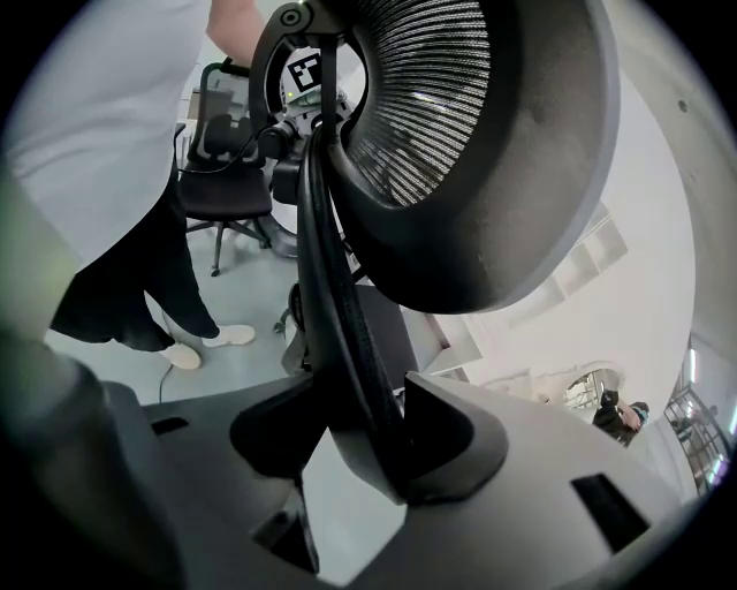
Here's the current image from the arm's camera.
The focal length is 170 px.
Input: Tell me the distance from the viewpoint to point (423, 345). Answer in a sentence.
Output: It's roughly 160 centimetres from the lens.
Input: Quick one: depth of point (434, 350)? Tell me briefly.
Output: Approximately 164 centimetres.
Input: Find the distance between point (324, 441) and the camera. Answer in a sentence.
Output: Its depth is about 70 centimetres.
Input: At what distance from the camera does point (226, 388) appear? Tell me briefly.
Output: 60 centimetres or so.
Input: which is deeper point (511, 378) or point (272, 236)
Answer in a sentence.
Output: Point (511, 378) is further away.
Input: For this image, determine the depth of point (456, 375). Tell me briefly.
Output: Approximately 158 centimetres.
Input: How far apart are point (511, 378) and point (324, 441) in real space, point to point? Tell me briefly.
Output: approx 165 centimetres
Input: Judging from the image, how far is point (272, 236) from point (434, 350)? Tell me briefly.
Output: Roughly 173 centimetres.
